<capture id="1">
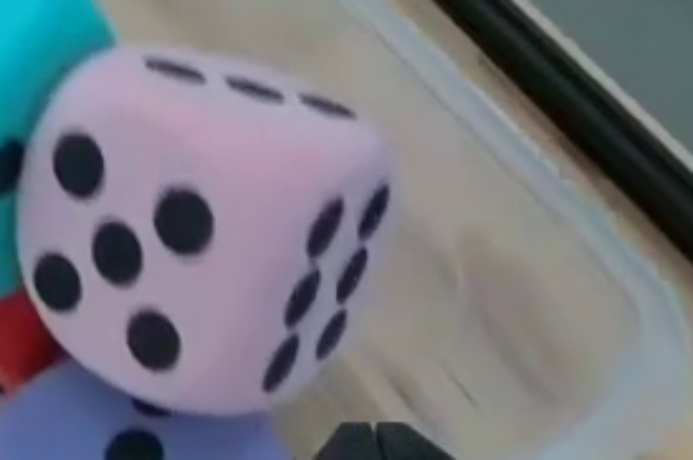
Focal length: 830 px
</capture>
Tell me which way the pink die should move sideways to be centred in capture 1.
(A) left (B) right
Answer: B
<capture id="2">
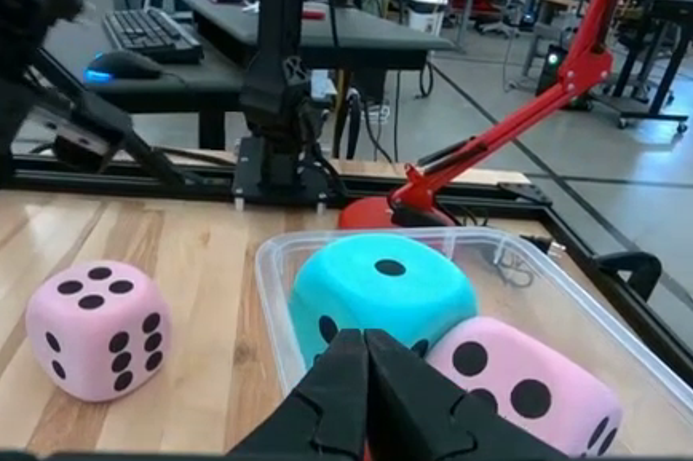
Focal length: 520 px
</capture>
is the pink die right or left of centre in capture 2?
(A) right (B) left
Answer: B
